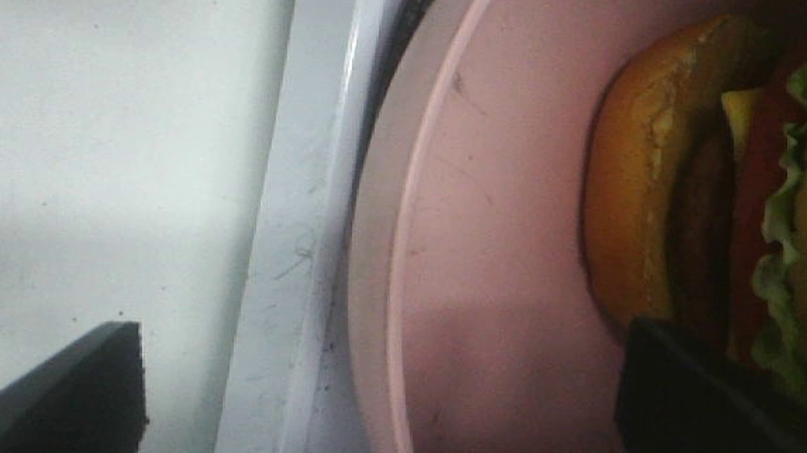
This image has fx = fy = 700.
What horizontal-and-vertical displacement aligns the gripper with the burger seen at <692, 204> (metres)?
right 0.081m; up 0.004m
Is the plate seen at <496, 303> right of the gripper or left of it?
right
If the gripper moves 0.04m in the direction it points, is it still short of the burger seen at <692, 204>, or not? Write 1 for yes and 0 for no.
1
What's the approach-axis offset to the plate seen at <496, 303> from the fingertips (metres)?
about 0.066m
